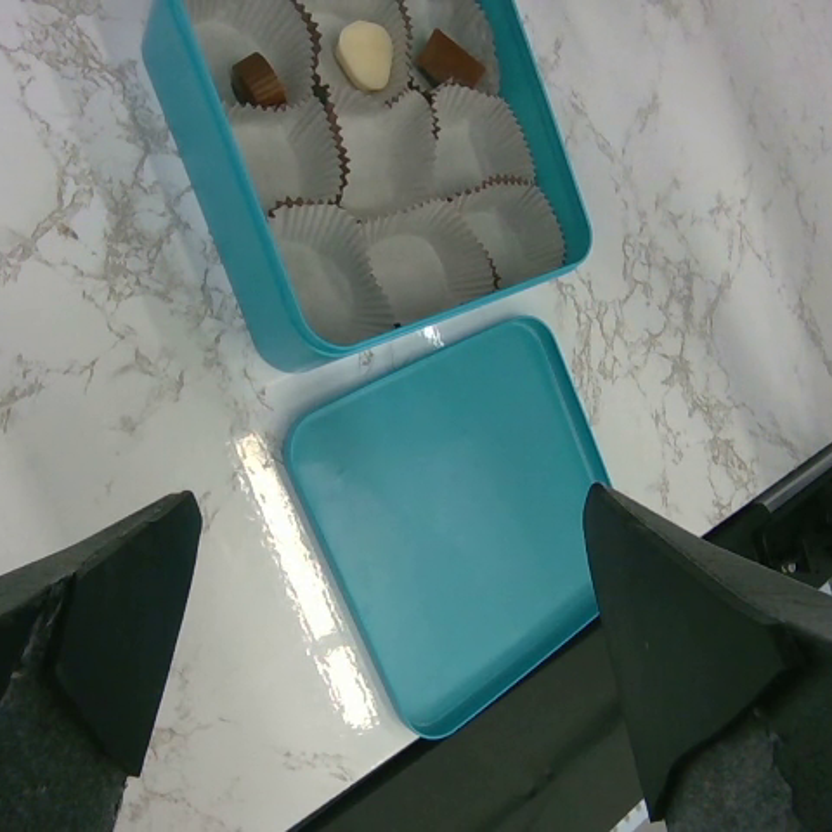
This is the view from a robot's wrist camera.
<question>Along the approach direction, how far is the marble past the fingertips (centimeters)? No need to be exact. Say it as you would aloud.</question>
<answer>twelve centimetres</answer>
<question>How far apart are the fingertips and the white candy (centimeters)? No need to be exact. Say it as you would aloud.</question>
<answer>twenty-nine centimetres</answer>
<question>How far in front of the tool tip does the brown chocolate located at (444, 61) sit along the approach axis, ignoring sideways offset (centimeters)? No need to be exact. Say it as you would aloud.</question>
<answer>thirty-one centimetres</answer>
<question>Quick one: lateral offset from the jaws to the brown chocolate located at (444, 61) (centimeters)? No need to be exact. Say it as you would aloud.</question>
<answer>right: three centimetres</answer>
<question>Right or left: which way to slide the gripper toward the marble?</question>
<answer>left</answer>
